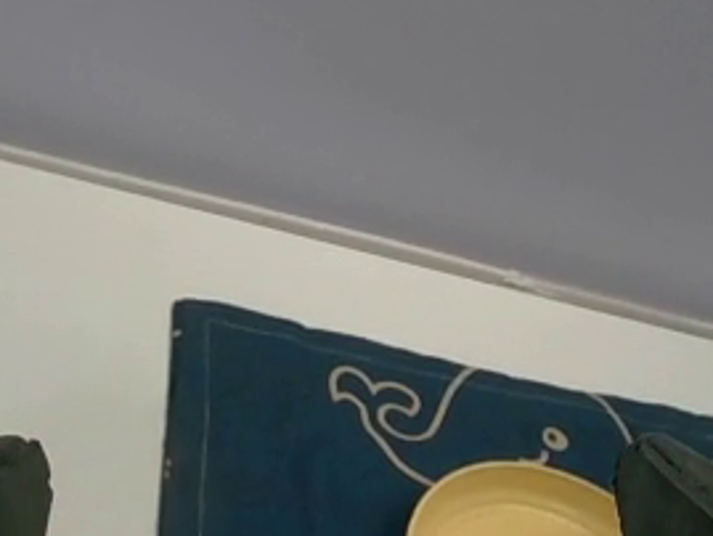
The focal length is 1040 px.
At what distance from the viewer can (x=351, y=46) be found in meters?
0.73

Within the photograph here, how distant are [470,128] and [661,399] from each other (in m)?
0.25

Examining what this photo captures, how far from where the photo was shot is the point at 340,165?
0.79 meters

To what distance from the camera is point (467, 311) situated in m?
0.78

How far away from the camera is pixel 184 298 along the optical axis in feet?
2.24

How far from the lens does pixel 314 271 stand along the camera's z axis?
755 mm

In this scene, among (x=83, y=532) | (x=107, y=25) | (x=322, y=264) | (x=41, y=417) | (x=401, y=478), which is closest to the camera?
(x=83, y=532)

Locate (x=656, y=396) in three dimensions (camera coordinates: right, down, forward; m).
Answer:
(0.229, 0.099, 0.784)

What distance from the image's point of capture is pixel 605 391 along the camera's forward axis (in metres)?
0.77

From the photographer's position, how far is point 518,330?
78.7cm

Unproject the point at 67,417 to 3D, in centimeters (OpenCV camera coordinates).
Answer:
(-15.8, 8.2, 56.7)

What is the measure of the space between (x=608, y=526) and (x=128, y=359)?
31.2cm

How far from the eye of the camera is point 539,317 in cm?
81.5

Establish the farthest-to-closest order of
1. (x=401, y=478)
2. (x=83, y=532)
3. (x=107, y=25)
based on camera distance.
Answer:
(x=107, y=25) > (x=401, y=478) > (x=83, y=532)

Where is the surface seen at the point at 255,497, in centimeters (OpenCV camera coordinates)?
(-5.5, 12.7, 56.7)

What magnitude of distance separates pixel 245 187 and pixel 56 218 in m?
0.15

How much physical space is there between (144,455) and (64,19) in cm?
31.4

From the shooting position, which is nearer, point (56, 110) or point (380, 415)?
point (380, 415)

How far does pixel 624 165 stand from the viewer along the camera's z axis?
80.8 centimetres

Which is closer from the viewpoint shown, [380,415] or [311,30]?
[380,415]

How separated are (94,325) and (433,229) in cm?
30.6

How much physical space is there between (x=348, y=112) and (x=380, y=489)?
0.29 metres

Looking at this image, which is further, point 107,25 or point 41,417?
point 107,25
